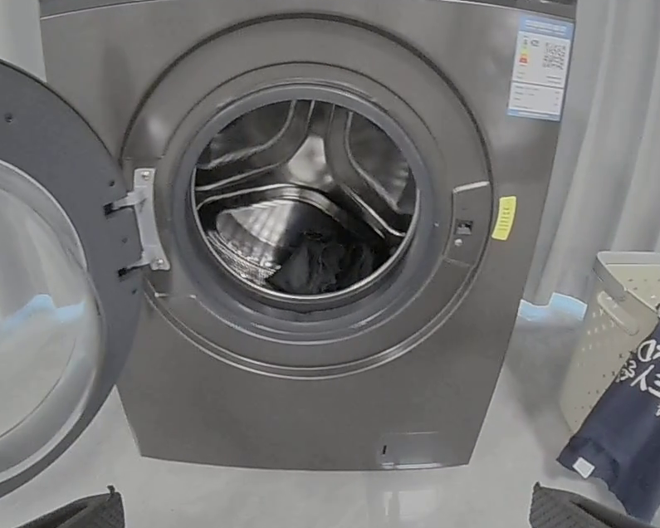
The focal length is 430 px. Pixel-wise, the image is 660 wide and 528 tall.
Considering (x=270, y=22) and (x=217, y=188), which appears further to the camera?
(x=217, y=188)

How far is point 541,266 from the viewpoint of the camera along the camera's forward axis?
1149 millimetres

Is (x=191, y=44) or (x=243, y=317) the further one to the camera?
(x=243, y=317)

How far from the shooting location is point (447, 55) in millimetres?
412

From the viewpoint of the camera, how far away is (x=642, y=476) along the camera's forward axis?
558mm

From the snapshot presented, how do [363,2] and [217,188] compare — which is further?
[217,188]

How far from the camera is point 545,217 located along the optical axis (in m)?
1.097

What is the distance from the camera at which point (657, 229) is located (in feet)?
3.590

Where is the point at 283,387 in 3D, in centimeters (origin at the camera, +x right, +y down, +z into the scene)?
(-6.7, 17.8, 60.3)

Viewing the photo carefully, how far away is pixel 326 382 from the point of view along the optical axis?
1.964ft

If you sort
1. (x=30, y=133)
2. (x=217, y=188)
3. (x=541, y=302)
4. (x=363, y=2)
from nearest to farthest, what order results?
(x=30, y=133), (x=363, y=2), (x=217, y=188), (x=541, y=302)

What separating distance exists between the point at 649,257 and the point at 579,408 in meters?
0.335

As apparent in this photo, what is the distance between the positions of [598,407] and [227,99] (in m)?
0.720

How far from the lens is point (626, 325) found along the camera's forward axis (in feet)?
2.037

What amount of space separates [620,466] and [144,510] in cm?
80.2

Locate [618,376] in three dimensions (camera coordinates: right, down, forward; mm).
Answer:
(457, 175, 593)

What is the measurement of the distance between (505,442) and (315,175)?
627 mm

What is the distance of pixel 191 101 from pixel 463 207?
0.331 m

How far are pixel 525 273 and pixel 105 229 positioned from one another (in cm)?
50.4

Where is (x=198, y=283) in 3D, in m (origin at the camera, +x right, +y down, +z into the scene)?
(-0.169, 0.025, 0.538)

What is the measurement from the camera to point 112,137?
449mm

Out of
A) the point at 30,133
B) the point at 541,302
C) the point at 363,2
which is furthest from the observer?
the point at 541,302

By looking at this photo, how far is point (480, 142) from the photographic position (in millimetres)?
459
